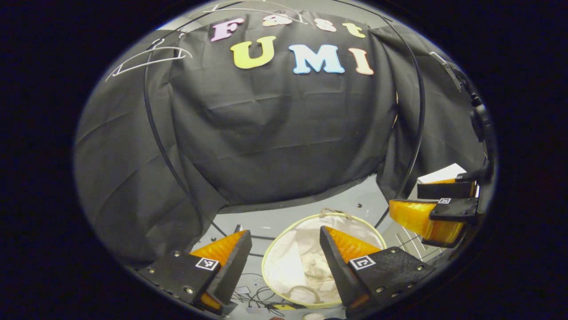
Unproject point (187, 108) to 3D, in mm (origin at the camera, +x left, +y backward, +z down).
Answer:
(650, -735, -409)

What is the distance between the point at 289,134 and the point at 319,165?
1.156 ft

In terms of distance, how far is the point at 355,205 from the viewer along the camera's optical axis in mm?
1151

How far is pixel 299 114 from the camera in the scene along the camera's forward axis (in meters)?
0.794

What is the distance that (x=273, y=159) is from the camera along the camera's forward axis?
3.156ft

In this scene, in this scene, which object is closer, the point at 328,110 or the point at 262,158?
the point at 328,110

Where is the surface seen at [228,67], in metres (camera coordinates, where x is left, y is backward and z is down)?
(0.342, -0.645, -0.661)

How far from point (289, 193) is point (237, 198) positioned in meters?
0.472

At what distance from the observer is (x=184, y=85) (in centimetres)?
65.9

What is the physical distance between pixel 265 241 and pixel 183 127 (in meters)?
1.207

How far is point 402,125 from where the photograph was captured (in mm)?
775

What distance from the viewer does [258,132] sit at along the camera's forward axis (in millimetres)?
848

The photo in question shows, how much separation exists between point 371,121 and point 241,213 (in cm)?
146.9

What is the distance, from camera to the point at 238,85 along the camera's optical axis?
2.307 feet

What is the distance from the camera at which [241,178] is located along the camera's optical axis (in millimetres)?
1050

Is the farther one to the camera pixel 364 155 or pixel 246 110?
pixel 364 155

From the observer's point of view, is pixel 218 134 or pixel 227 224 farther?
pixel 227 224

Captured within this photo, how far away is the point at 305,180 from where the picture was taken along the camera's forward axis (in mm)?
1111

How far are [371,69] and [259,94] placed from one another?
0.775 m

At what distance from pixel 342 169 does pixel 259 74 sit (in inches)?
39.06

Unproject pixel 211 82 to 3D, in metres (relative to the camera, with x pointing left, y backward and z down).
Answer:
(0.460, -0.681, -0.568)
